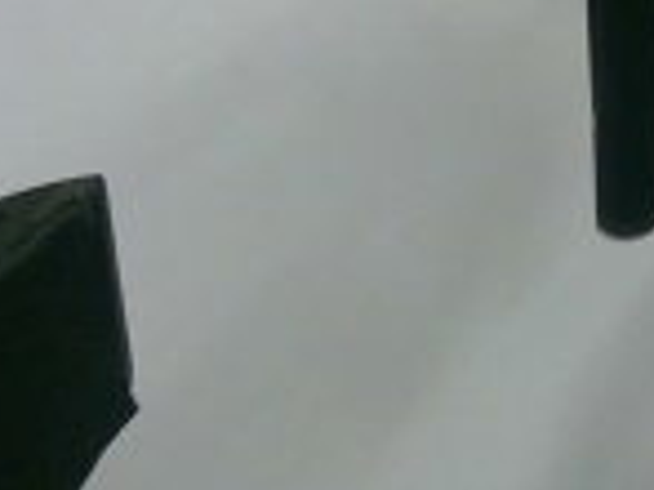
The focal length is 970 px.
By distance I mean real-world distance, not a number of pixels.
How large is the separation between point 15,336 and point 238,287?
0.194 metres

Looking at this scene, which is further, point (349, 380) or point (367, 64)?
point (367, 64)

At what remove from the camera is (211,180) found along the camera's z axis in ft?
0.993

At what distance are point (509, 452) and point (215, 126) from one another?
0.488 feet

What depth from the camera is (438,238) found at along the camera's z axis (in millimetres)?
270

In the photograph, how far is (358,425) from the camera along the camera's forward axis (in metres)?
0.238

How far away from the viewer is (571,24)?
12.56 inches

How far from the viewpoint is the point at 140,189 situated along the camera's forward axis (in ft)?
1.003

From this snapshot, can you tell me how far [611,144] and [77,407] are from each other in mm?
90

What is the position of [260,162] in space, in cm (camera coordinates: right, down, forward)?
(-1.9, -2.6, 30.3)

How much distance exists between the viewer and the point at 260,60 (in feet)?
1.109

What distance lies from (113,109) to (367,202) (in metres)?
0.100

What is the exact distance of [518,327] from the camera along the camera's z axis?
0.246m

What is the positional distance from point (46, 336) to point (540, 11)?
0.276 metres

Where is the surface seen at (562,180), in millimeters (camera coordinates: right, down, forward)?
(69, -18, 274)

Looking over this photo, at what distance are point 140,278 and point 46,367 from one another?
201 mm

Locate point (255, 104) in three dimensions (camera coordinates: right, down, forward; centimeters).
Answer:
(-2.2, -4.6, 32.2)

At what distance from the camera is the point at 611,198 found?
15.1 cm

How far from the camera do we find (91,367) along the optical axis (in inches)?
3.54
